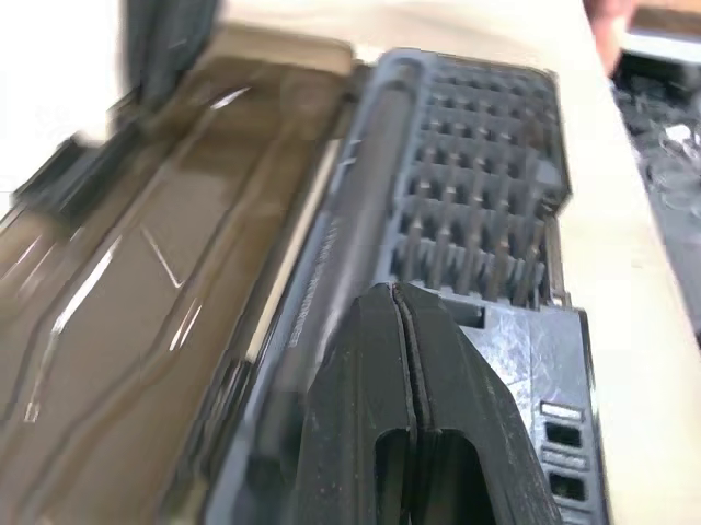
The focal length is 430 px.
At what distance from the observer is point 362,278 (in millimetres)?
134

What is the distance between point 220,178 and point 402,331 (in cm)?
10.5

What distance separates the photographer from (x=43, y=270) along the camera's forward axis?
0.13 m

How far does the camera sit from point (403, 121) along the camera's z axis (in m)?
0.18

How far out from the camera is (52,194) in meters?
0.15

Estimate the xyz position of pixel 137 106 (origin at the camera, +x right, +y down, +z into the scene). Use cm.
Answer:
(-8.7, -6.4, 17.5)

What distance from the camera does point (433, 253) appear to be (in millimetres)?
141

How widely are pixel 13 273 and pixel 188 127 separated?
83mm

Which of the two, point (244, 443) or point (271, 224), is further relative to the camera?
point (271, 224)

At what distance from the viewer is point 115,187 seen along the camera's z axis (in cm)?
15.5

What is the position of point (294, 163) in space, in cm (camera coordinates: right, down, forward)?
(-2.1, -3.8, 16.3)

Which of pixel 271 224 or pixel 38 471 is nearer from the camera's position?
pixel 38 471

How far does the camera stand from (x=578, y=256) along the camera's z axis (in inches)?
5.65

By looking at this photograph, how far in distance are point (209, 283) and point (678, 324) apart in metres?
0.15

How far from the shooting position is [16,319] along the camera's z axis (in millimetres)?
121

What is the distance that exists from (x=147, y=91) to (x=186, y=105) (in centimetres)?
1.6

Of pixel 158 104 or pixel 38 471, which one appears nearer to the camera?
pixel 38 471

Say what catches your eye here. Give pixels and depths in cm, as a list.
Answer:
- case (515, 328): 11.6 cm
